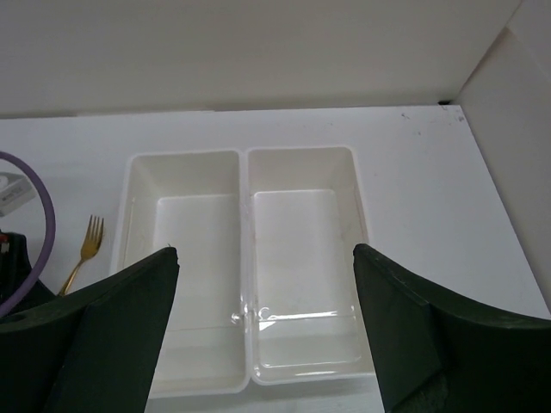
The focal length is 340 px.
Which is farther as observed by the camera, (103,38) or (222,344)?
(103,38)

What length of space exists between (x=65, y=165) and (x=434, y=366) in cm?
56.9

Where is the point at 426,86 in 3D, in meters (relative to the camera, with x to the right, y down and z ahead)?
(0.258, -0.212, 0.583)

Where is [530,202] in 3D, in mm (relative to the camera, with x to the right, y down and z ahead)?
(354, -9, 470)

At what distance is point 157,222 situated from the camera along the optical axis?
1.537ft

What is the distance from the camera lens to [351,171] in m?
0.428

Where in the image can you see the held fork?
(87, 245)

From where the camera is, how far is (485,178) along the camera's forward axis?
531mm

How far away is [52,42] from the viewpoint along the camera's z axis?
0.444 meters

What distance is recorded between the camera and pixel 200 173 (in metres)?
0.447

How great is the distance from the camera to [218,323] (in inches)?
16.15

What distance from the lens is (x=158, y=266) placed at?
126 mm

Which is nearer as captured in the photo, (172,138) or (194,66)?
(194,66)

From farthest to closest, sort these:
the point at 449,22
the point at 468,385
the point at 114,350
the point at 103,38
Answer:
the point at 449,22 → the point at 103,38 → the point at 114,350 → the point at 468,385

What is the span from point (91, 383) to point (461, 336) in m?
0.083

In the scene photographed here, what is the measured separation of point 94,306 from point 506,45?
62.0cm

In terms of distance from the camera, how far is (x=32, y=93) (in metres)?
0.512

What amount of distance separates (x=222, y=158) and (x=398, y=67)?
32.9cm
